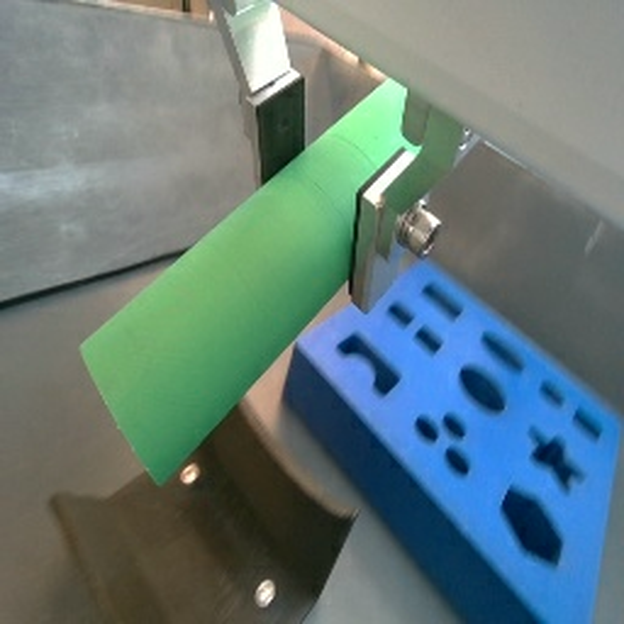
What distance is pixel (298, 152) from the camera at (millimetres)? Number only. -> 154
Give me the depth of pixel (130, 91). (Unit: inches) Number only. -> 15.7
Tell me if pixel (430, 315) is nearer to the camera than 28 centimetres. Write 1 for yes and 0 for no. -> 0
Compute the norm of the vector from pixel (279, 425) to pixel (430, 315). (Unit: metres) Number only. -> 0.178
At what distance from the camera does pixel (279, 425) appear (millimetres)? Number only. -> 315
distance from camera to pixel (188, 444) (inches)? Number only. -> 4.6
